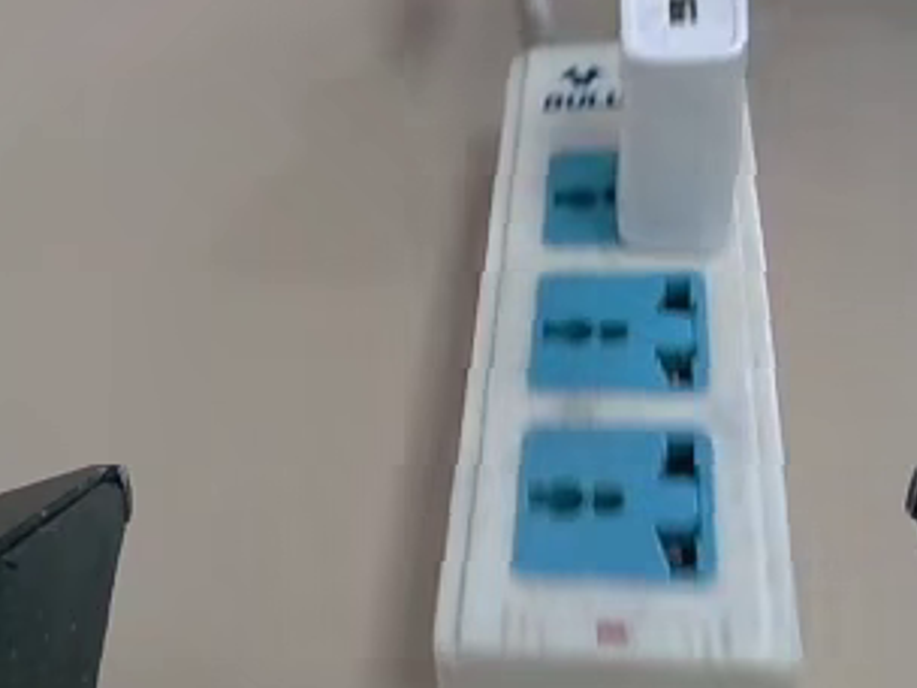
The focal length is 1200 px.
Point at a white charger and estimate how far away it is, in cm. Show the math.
Pixel: (683, 1)
Opposite edges: (625, 100), (743, 103)
Span in pixels = √((743 − 625)² + (103 − 100)²) = 118 px
Actual span ≈ 2.1 cm
Depth = focal length × actual span / span in pixels = 1200 × 2.1 / 118 = 21.4 cm
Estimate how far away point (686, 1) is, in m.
0.220
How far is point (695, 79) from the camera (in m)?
0.213
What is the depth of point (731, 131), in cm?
22.1
